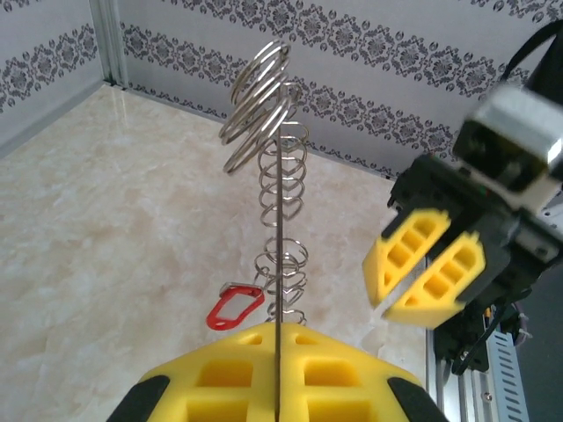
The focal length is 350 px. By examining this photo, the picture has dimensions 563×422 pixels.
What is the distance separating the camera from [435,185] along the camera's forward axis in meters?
0.215

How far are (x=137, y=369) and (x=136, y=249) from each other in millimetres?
166

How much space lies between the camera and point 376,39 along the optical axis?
594mm

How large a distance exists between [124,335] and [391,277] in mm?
345

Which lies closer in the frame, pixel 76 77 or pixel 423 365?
pixel 423 365

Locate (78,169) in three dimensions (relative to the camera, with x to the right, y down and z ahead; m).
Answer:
(-0.325, -0.074, 0.566)

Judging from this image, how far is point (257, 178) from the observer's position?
0.630 m

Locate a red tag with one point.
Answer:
(235, 307)

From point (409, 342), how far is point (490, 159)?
0.368 metres

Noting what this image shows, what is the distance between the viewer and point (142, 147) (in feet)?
2.061

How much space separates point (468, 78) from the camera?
0.593 metres

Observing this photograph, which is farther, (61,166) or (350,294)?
(61,166)

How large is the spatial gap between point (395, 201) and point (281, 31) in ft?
1.645

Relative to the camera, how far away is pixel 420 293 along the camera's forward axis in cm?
18.3

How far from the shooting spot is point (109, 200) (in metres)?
0.535

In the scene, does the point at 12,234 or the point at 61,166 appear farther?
the point at 61,166

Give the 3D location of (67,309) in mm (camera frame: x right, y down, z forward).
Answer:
(-253, 116, 417)

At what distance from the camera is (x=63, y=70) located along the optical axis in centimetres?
66.6
